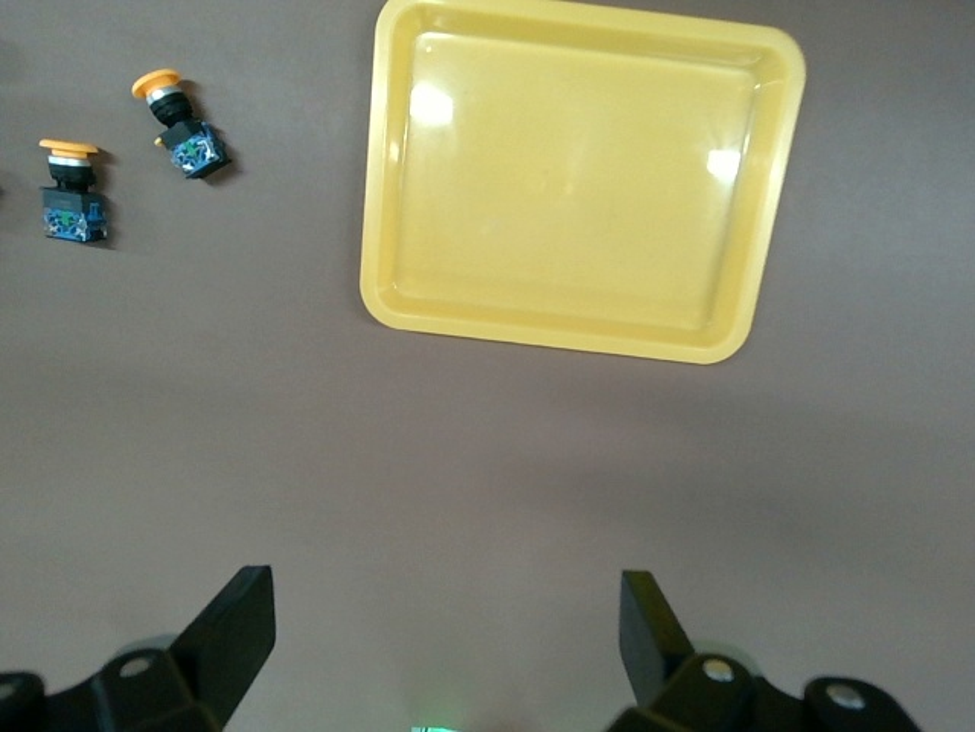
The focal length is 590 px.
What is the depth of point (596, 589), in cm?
59.3
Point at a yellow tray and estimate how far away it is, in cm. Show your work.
Position in the image: (576, 160)
Edges: (368, 152), (777, 199)
Size in pixels = sqrt((777 - 368)^2 + (199 - 152)^2) = 412 px
True size: about 33.5 cm
Distance from the camera = focal length * true size / size in pixels = 590 * 33.5 / 412 = 48.0 cm
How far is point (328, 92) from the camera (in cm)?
48.6
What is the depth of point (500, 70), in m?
0.480
